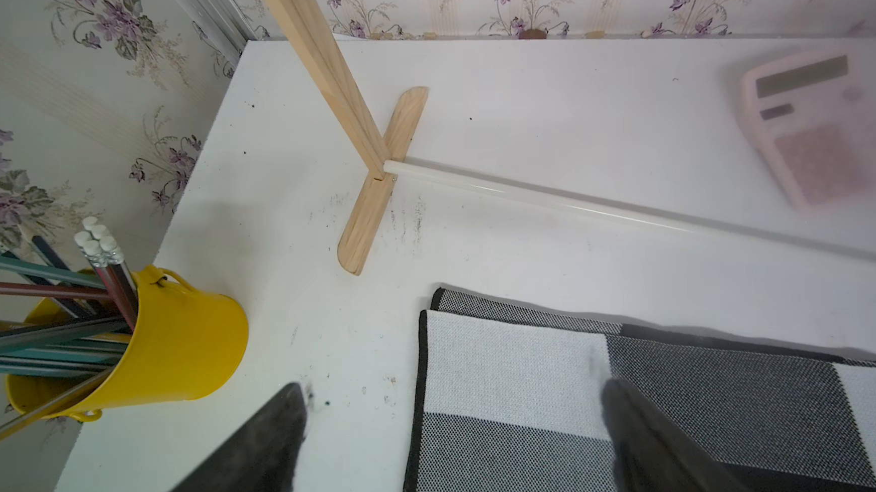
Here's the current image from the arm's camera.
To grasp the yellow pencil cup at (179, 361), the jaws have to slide left.
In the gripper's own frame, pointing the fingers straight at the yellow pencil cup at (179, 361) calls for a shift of 21.8 centimetres left and 13.5 centimetres down.
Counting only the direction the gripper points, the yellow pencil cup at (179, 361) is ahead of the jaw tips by 12.4 centimetres.
